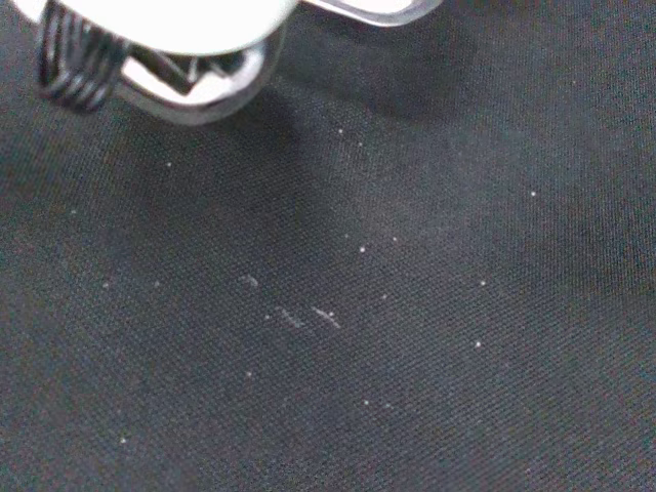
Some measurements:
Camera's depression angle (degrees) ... 65
